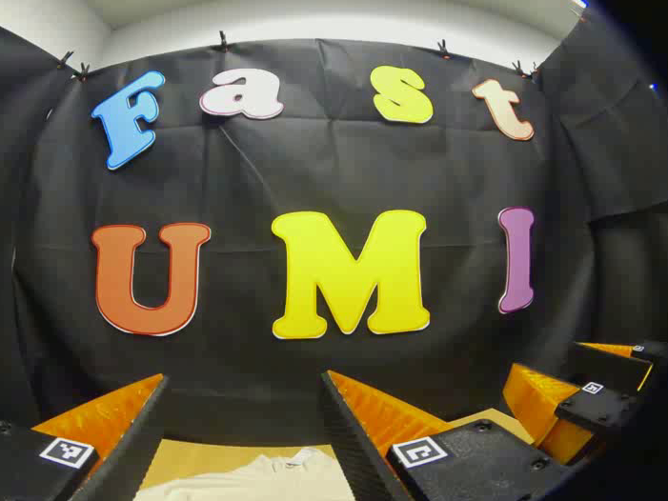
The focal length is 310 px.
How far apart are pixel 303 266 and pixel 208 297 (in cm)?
21.7

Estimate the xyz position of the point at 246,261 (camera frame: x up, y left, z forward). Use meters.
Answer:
(-0.026, 0.182, 0.615)

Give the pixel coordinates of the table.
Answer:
(515, 427)

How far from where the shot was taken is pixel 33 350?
0.471 meters

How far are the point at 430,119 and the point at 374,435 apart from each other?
834 mm

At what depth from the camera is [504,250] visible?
658 millimetres

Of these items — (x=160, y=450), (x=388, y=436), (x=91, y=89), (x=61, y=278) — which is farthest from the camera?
(x=91, y=89)

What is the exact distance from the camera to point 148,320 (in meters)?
0.572

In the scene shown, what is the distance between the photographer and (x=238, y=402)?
0.571m

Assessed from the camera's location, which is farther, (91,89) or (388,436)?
(91,89)

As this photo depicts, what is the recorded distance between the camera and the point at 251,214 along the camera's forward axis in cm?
63.2

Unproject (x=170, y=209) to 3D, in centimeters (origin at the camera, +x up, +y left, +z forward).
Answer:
(11.2, 37.4, 62.5)

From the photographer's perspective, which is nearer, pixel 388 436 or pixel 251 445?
pixel 388 436

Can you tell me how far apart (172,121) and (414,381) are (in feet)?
3.115

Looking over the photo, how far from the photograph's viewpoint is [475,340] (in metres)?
0.649

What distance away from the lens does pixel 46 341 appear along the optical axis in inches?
19.45

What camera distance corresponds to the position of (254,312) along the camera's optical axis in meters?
0.600

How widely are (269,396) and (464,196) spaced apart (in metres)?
0.682
